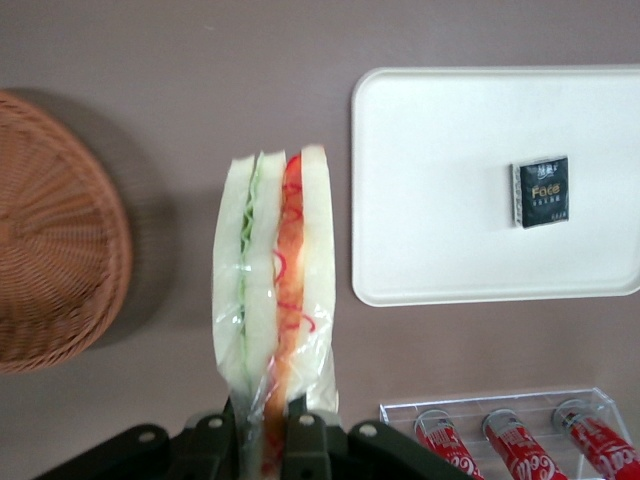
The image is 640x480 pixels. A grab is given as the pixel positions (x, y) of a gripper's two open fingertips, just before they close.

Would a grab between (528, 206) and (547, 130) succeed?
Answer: No

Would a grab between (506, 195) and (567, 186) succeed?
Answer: Yes

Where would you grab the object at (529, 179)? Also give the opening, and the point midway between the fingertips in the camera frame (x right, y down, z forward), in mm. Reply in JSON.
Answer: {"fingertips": [[499, 200], [574, 194]], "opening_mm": 89, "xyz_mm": [249, -55, 448]}

